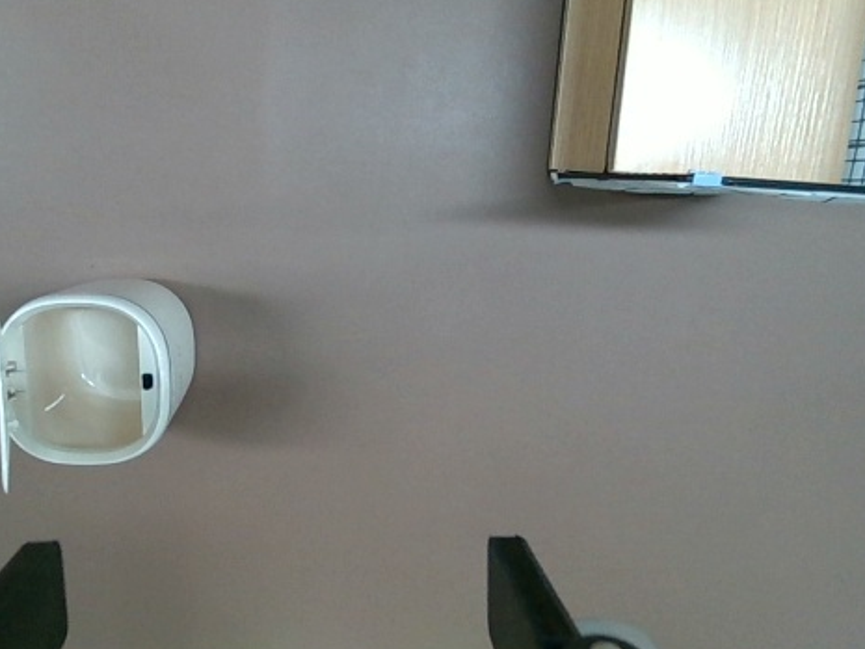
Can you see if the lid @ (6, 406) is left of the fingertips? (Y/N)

Y

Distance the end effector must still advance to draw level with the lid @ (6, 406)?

about 37.1 cm

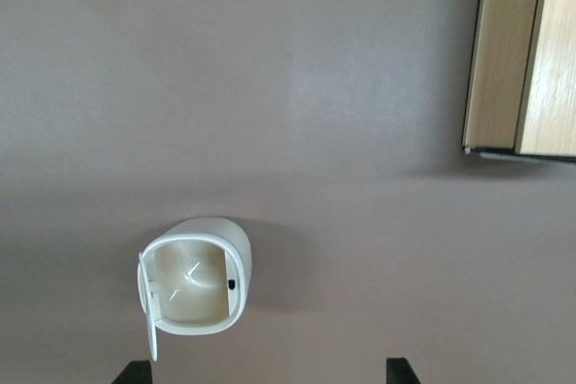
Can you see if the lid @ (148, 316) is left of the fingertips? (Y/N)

Y

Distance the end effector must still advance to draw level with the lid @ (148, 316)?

about 31.7 cm

